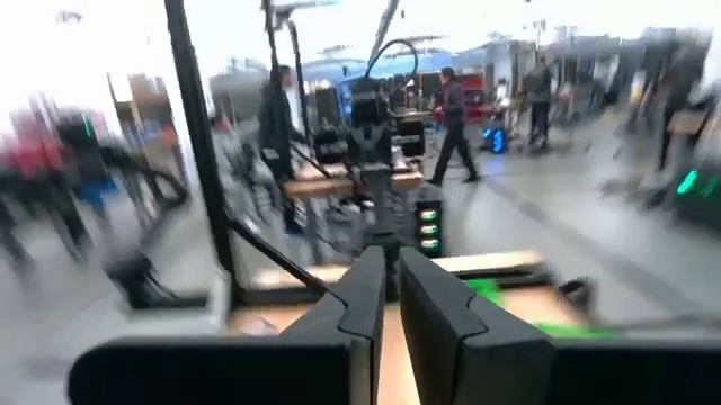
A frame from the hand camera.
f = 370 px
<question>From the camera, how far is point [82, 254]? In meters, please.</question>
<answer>about 3.719 meters</answer>
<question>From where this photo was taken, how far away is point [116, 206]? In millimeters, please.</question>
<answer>about 4671 millimeters</answer>
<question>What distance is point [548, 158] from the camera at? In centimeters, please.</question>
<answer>about 514.7 centimeters</answer>
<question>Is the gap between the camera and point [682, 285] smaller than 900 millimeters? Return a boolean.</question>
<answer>false</answer>
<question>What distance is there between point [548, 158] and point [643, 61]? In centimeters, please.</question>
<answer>about 167.1 centimeters</answer>
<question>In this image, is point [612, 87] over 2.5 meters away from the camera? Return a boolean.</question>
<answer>true</answer>
